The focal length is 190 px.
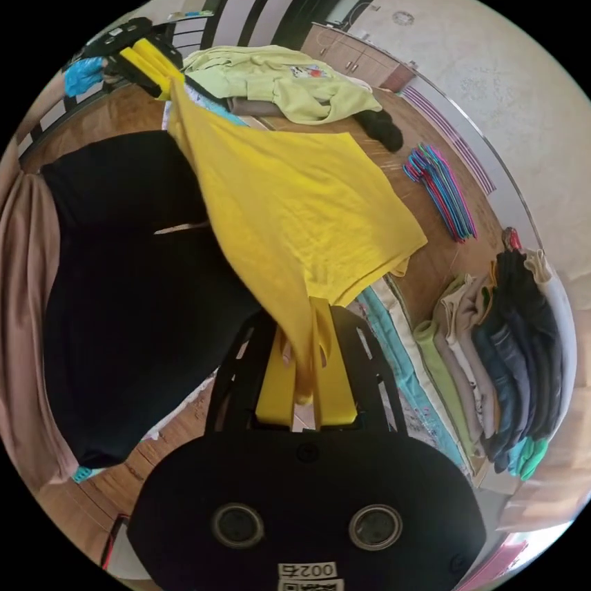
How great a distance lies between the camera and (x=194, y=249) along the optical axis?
0.824 feet

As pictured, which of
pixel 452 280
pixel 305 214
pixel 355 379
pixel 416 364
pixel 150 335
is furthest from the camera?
pixel 452 280

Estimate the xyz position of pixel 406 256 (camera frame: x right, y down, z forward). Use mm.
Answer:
(279, -101, 436)

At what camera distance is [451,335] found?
1.199 feet

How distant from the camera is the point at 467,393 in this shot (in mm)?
361

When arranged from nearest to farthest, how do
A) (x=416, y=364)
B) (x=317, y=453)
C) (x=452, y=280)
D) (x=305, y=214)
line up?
(x=317, y=453)
(x=305, y=214)
(x=416, y=364)
(x=452, y=280)

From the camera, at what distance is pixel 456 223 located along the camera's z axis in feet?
1.88

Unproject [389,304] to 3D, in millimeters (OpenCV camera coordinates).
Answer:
(221, 19, 421)

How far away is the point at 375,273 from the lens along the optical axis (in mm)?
397

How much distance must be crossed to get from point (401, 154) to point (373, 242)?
0.64 meters

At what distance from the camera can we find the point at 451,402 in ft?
1.38

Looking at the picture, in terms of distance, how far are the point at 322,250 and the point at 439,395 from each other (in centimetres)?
57.3

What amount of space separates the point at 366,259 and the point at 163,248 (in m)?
0.37

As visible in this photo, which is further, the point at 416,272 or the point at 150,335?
the point at 416,272

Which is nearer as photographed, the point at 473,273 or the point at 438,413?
the point at 438,413

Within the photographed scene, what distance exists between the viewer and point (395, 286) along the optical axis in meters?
0.43

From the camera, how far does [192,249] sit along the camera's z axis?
9.83 inches

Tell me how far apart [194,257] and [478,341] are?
0.51 meters

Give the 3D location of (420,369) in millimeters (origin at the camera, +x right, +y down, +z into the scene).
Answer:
(355, 210, 454)

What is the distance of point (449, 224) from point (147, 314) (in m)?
0.98

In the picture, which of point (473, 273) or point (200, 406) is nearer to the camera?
point (473, 273)

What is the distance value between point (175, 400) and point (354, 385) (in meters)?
0.29

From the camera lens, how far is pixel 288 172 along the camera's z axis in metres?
0.36
